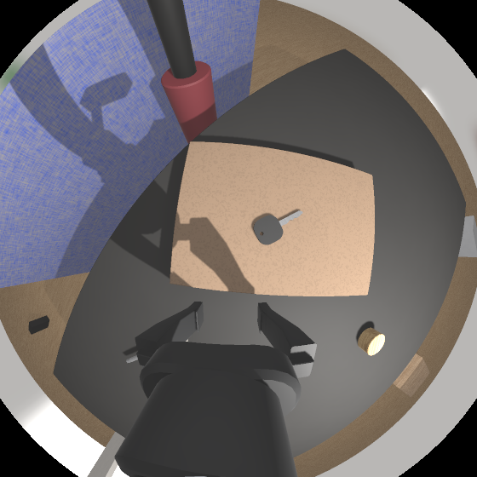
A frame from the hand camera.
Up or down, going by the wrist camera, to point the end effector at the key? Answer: up
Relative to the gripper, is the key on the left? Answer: no
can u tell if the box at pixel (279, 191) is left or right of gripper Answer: right
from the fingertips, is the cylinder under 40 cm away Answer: yes
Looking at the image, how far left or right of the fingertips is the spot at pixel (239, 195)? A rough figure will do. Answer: right by 1 cm
